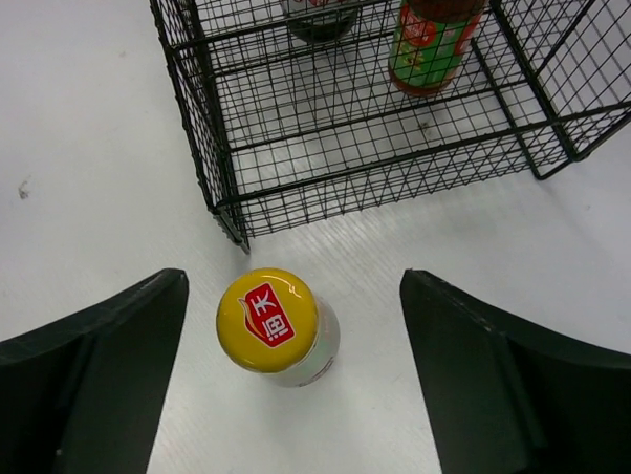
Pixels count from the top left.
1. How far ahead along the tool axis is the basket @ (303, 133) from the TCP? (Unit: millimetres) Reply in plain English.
The forward distance from the fingertips along the approach axis to the basket @ (303, 133) is 208 mm.
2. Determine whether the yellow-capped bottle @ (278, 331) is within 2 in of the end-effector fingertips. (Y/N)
Y
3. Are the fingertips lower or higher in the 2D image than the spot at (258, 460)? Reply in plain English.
In the 2D image, the fingertips appear higher than the spot at (258, 460).
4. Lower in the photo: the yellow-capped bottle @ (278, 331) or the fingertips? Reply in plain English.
In the photo, the yellow-capped bottle @ (278, 331) appears lower than the fingertips.
